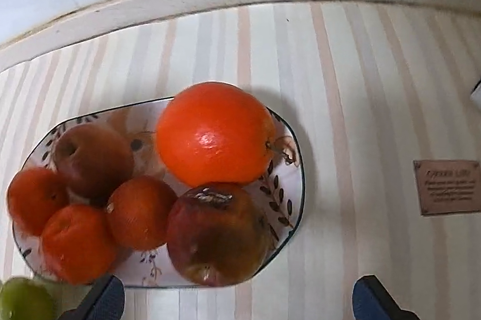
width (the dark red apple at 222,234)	64 millimeters
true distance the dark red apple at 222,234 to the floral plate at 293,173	79 millimeters
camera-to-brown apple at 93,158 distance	219 millimeters
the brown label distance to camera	228 millimeters
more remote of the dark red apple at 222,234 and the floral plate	the floral plate
